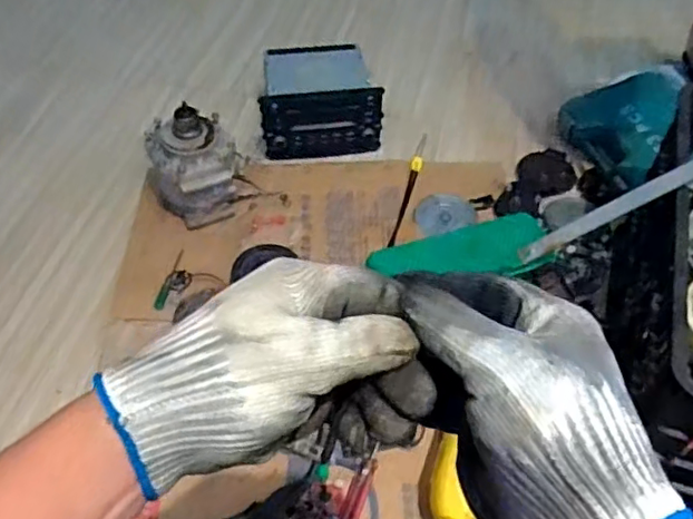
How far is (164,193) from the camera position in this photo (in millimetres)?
1098

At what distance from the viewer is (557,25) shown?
5.091 ft

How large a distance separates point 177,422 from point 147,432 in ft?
0.040

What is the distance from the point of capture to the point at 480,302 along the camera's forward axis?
1.005 feet

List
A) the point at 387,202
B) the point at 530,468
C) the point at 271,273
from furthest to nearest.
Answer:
the point at 387,202
the point at 271,273
the point at 530,468

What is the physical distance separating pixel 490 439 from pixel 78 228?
3.297 ft

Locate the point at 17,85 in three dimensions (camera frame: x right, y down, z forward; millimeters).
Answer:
(-705, -373, 1429)

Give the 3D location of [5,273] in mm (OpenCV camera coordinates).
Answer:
(-542, 22, 1060)

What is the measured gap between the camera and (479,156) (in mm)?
1237

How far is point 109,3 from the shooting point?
1.675 metres

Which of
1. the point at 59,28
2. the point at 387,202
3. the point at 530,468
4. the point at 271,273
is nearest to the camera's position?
the point at 530,468

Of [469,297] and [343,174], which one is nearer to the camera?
[469,297]

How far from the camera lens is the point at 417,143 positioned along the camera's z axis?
4.135 ft

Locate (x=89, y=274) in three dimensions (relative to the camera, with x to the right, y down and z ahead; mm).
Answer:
(-406, 24, 1056)

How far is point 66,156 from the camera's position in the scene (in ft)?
4.080

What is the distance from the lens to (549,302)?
0.955 ft

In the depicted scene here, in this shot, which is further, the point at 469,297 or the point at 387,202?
the point at 387,202

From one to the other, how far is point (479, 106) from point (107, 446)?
1.184 m

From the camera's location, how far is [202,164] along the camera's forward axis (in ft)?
3.393

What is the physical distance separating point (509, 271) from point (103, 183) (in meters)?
0.721

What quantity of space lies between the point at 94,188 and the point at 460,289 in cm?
101.4

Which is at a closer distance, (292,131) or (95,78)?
(292,131)

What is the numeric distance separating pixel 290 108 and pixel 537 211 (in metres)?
0.455
